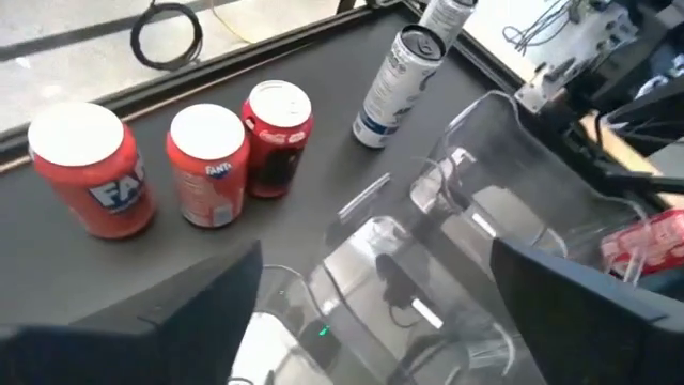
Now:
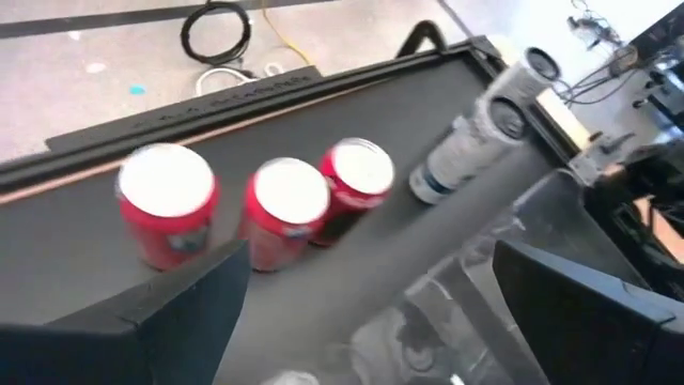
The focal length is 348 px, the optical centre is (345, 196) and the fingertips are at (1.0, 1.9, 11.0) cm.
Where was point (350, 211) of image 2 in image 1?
[277, 150]
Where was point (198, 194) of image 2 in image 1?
[110, 142]
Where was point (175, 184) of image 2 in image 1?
[86, 136]
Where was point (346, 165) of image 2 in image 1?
[263, 104]
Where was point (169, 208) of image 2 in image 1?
[82, 159]
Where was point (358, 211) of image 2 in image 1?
[285, 149]
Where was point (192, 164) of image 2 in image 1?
[102, 116]
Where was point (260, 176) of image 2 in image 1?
[173, 121]
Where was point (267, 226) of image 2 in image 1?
[189, 168]
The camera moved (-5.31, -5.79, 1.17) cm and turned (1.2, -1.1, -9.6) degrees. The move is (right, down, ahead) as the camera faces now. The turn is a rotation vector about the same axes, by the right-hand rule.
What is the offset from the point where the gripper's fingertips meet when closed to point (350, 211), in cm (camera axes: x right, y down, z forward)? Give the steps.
Same point in image 1: (277, 150)
Lens distortion: small
With the camera's turn undone = (277, 150) rotated by (-1.2, 1.1, 9.6) degrees = (292, 147)
Disparity in y = 147 - 211 = -64 px
Pixels from centre = 147 - 196 = -49 px
Depth = (focal length * move down - pixels from centre * move ahead) / disparity = (348 * (-5.79) - (-49) * 1.17) / (-64) = (-2014.92 - (-57.33)) / (-64) = -1957.59 / (-64) = 30.6 cm
Right of the camera = (x - centre x) * depth / focal length = (350 - 345) * 30.6 / 348 = 0.4 cm
Down from the camera = (y - centre y) * depth / focal length = (211 - 196) * 30.6 / 348 = 1.3 cm
Offset = (right, down, depth) - fingertips = (0.4, 1.3, 30.6) - (1.0, 1.9, 11.0) = (-0.6, -0.6, 19.6) cm
Would closing now pinch that exact spot? no
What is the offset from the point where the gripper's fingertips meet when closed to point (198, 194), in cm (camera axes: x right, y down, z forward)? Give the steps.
Same point in image 1: (110, 142)
Lens distortion: small
With the camera's turn undone = (110, 142) rotated by (-1.2, 1.1, 9.6) degrees = (132, 113)
Disparity in y = 113 - 194 = -81 px
Pixels from centre = 113 - 196 = -83 px
Depth = (focal length * move down - pixels from centre * move ahead) / disparity = (348 * (-5.79) - (-83) * 1.17) / (-81) = (-2014.92 - (-97.11)) / (-81) = -1917.81 / (-81) = 23.7 cm
Right of the camera = (x - centre x) * depth / focal length = (198 - 345) * 23.7 / 348 = -10.0 cm
Down from the camera = (y - centre y) * depth / focal length = (194 - 196) * 23.7 / 348 = -0.1 cm
Offset = (right, down, depth) - fingertips = (-10.0, -0.1, 23.7) - (1.0, 1.9, 11.0) = (-11.0, -2.0, 12.7) cm
Would closing now pinch that exact spot? no
